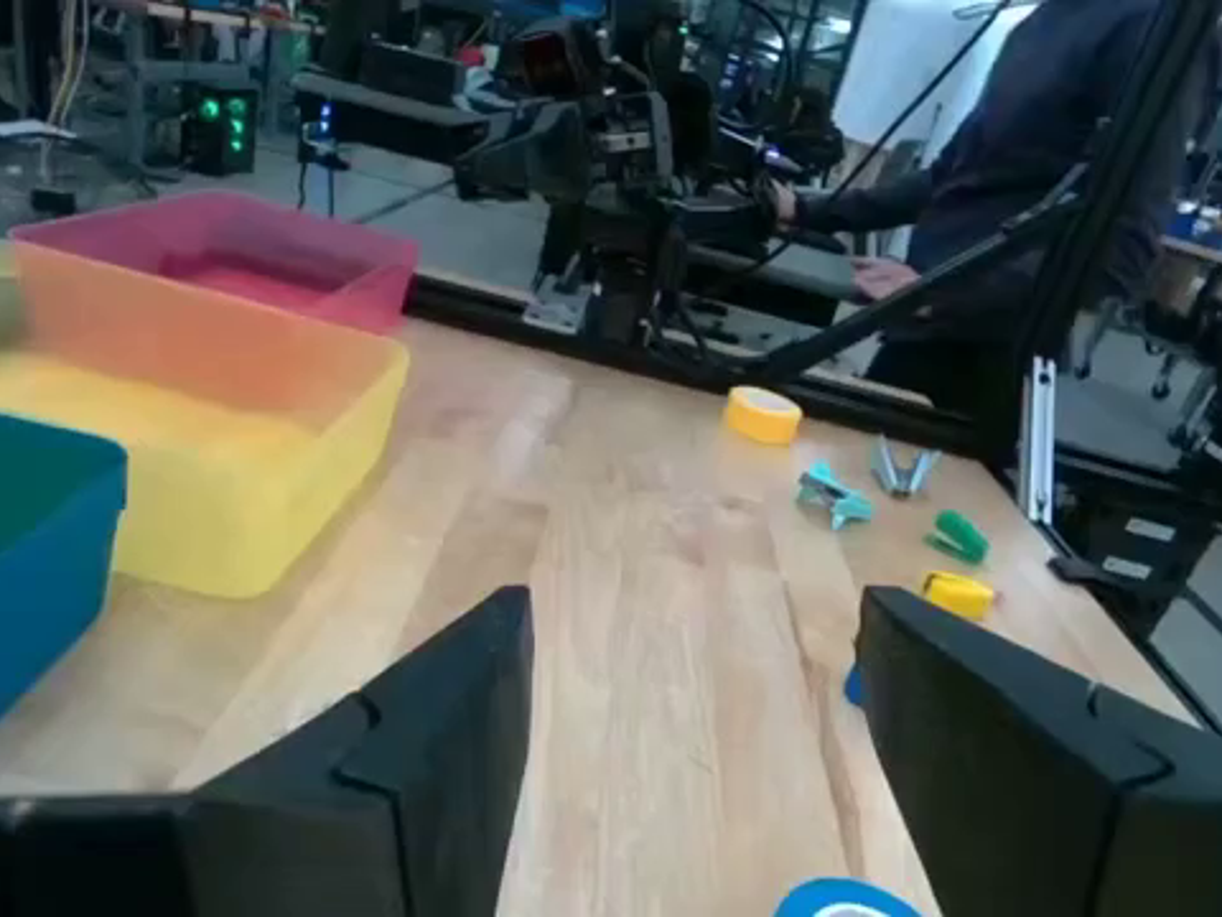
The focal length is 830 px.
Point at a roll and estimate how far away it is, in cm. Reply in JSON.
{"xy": [762, 416], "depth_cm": 65.5}
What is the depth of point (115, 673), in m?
0.294
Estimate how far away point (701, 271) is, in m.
1.029
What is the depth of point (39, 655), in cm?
28.1
